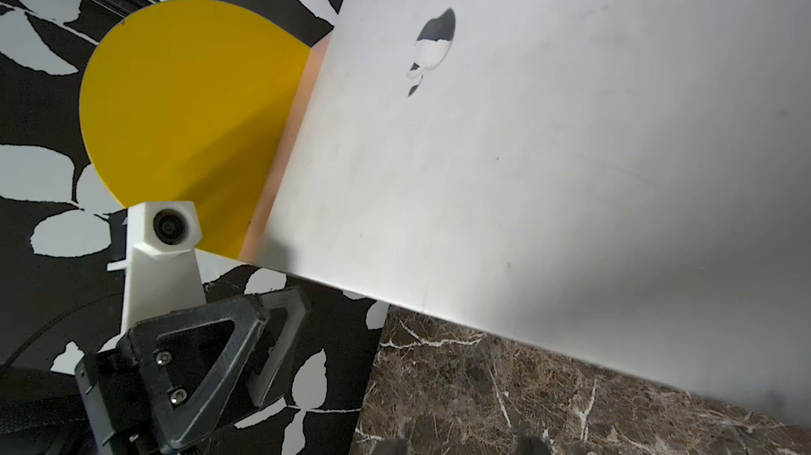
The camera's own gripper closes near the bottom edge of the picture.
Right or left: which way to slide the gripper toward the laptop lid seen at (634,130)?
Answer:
Right.
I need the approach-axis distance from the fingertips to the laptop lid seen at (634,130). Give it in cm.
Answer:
3.8 centimetres.
